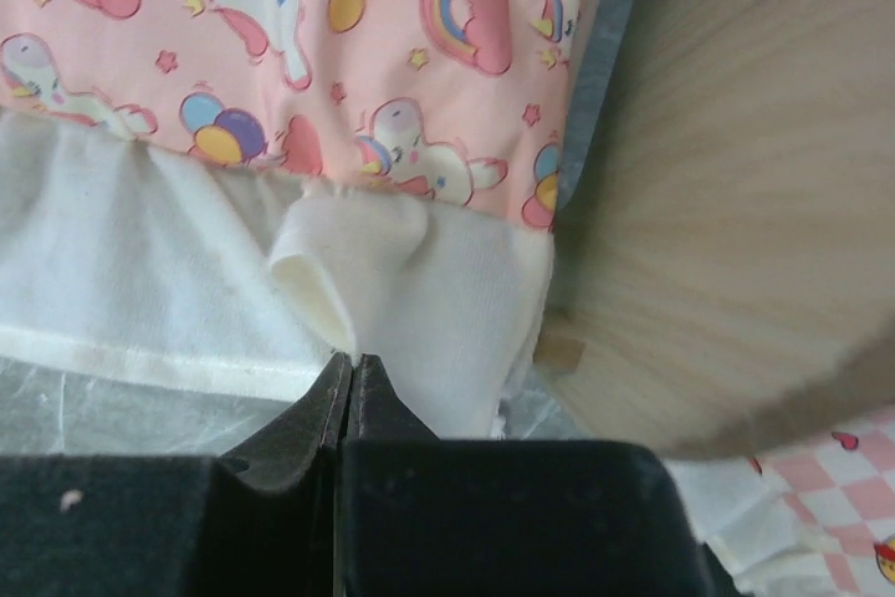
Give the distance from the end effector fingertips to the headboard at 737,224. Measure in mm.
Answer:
96 mm
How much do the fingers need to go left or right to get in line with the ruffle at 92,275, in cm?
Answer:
9.1 cm to the left
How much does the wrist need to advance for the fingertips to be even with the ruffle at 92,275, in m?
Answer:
0.040 m
